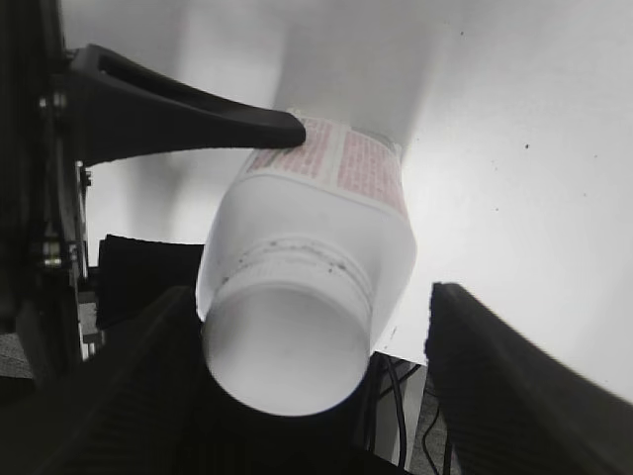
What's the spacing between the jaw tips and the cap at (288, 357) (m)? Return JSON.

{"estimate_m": 0.013}

